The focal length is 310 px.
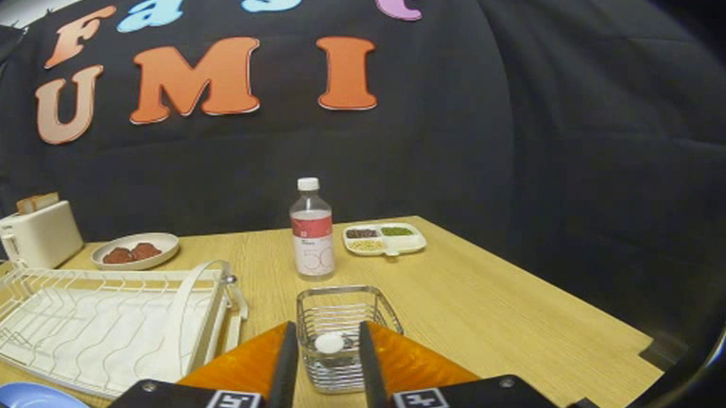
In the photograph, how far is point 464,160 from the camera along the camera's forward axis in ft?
2.848

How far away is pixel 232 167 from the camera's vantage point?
0.680m

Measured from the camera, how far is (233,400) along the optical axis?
0.203ft

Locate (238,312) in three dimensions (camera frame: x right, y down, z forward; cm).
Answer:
(-14.9, 15.3, 33.6)

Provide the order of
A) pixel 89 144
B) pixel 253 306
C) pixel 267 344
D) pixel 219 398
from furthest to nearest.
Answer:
1. pixel 89 144
2. pixel 253 306
3. pixel 267 344
4. pixel 219 398

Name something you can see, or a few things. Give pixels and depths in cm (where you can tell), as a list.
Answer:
- white dish rack (93, 321): 25.7 cm
- blue plate (41, 406)
- table (509, 321): 32.6 cm
- wire basket (348, 312)
- bottle (312, 231): 42.1 cm
- white egg (329, 343)

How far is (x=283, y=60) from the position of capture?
2.200 ft

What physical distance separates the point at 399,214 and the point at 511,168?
0.430 metres

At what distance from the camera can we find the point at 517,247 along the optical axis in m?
0.937

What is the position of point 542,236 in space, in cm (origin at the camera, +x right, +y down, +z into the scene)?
(57.1, 10.6, 85.8)

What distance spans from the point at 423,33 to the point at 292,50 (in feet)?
1.295

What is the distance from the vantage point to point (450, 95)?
2.703ft

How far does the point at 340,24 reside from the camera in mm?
694

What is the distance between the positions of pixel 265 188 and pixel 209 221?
168 millimetres

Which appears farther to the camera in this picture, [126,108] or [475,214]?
[475,214]

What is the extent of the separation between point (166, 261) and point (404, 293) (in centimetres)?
44.3

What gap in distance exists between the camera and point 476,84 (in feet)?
2.760

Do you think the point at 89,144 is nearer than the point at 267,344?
No
